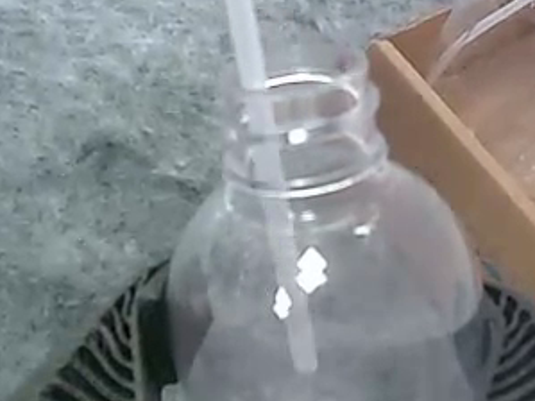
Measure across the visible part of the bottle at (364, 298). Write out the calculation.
Physical span ≈ 4.2 cm
Endpoints: (169, 298), (478, 298)
Span in the image = 478 - 169 = 309 px
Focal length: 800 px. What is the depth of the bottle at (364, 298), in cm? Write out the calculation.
Distance from the camera = focal length * physical span / span in the image = 800 * 4.2 / 309 = 10.9 cm
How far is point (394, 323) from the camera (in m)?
0.10
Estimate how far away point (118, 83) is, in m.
0.24
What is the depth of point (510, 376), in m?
0.10
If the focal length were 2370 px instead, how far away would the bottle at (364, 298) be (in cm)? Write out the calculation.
Distance from the camera = focal length * physical span / span in the image = 2370 * 4.2 / 309 = 32.2 cm
